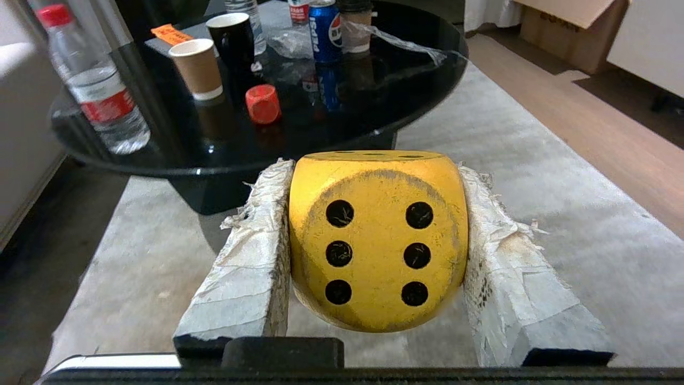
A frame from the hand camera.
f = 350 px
From where the picture was taken, point (x=427, y=38) is about 0.811 m away.
The estimated depth of point (x=492, y=48) from the camera is 1.775 m.
The picture puts point (x=447, y=352) at a depth of 0.704 m.
From the viewpoint of this photo, point (x=42, y=140) is 1.019 m away.
The camera depth at point (x=391, y=111) is 0.587 m.
